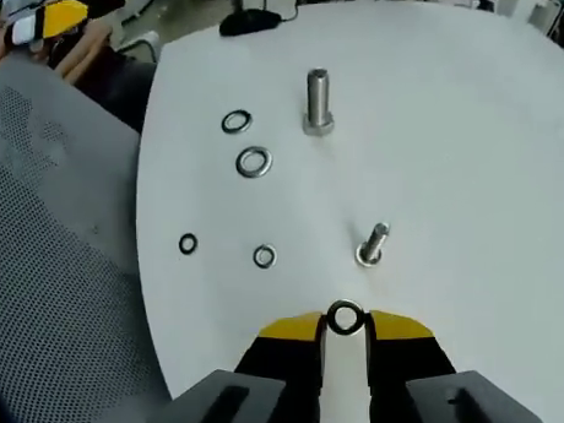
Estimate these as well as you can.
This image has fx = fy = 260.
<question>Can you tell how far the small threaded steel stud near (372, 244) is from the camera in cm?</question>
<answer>16.2 cm</answer>
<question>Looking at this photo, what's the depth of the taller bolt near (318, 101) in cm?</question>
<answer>21.9 cm</answer>
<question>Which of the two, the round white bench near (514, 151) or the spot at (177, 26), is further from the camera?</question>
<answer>the spot at (177, 26)</answer>
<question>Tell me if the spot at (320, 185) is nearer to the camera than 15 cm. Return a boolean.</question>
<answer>false</answer>
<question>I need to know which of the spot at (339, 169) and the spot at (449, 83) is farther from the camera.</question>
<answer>the spot at (449, 83)</answer>
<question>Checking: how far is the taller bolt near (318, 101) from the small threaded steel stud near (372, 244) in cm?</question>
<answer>13.8 cm</answer>
